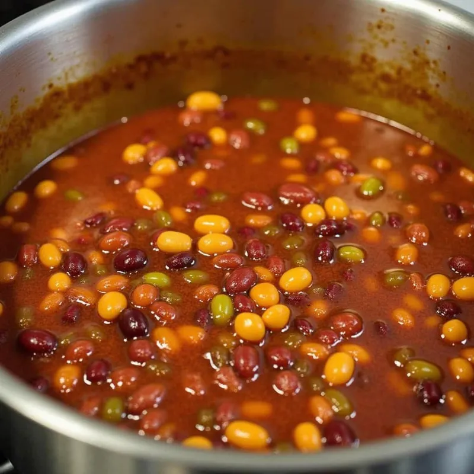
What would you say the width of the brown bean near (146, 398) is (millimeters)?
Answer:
8 millimeters.
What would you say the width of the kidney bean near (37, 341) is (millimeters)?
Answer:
9 millimeters.
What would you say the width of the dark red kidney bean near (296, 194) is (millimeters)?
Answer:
9 millimeters.
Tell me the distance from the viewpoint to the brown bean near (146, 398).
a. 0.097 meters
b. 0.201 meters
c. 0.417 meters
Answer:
c
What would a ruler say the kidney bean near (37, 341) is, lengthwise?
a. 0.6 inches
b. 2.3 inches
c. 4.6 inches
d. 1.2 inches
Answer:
a
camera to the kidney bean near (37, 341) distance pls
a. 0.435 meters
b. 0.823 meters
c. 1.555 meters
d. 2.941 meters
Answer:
a
